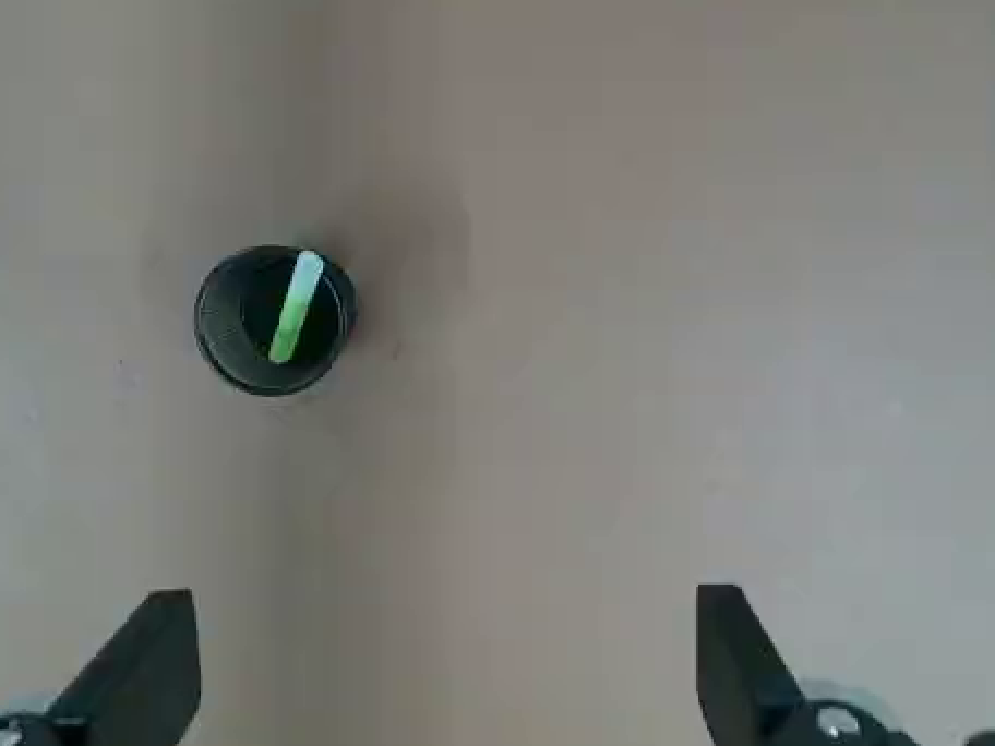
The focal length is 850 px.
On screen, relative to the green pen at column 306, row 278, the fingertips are lower.
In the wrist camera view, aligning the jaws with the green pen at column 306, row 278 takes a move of 0.107 m to the left and 0.024 m up.
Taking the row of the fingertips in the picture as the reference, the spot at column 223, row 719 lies below it.
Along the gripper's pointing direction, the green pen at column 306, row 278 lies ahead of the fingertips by 0.347 m.
